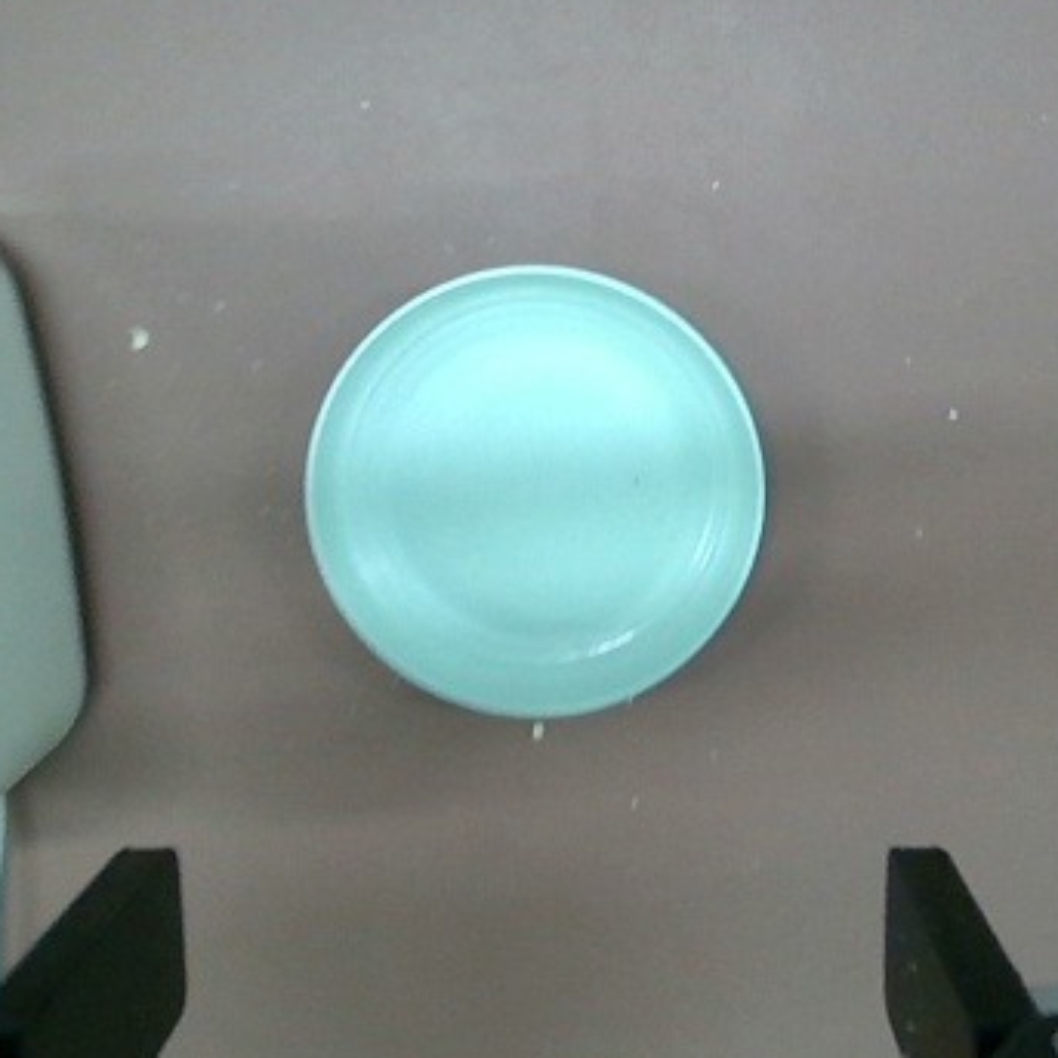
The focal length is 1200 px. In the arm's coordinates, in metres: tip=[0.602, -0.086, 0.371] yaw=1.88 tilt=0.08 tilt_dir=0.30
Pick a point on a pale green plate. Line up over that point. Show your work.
Pale green plate: at (532, 485)
Where the gripper would land: (592, 418)
Offset right in the picture ≈ -0.027 m
Offset up in the picture ≈ -0.029 m
Picture right, in the arm's axes = (cos(yaw), sin(yaw)) = (cos(1.88), sin(1.88)) = (-0.304, 0.953)
Picture up, in the arm's axes = (-sin(yaw), cos(yaw)) = (-0.953, -0.304)
Move = offset right * picture right + offset up * picture up = -0.027 * (-0.304, 0.953) + (-0.029) * (-0.953, -0.304) = (0.036, -0.017) m
New position = tip + move = (0.602, -0.086) + (0.036, -0.017) = (0.638, -0.103) m
Length of the move = sqrt(0.036^2 + (-0.017)^2) = 0.040 m
Lined up before the move (within 0.02 m)? 0.040 >= 0.02, so no
